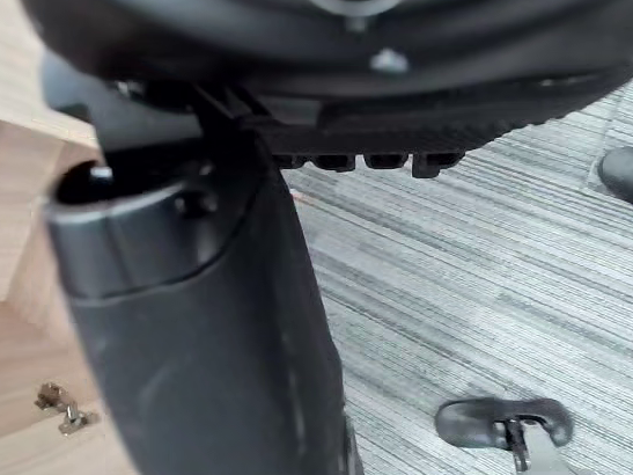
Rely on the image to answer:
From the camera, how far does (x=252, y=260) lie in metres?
0.047

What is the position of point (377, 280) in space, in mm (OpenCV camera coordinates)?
(105, 74, 582)

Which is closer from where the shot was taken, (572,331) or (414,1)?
(414,1)

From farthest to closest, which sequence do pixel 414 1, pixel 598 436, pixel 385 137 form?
pixel 598 436, pixel 385 137, pixel 414 1

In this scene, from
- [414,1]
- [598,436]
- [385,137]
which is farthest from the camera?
[598,436]

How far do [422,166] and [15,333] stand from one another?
0.728 meters

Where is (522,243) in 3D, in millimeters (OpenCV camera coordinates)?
(317, 10, 516)

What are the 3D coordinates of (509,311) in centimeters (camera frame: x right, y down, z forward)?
(29.8, 11.4, 51.9)

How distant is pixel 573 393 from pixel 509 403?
98 millimetres

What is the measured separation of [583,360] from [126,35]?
0.644 metres

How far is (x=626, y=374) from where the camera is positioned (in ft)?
1.547

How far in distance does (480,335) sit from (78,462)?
22.80 inches

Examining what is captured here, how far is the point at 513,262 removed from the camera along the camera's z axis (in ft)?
1.702

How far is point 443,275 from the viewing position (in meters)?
0.550

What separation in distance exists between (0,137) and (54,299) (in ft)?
0.863

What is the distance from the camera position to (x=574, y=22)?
0.041 meters

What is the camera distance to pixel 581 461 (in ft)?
1.577

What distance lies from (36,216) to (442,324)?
713mm

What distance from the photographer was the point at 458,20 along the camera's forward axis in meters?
0.040

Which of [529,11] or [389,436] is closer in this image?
[529,11]

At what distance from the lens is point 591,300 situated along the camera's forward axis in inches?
19.12

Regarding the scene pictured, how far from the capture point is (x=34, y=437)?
0.447m
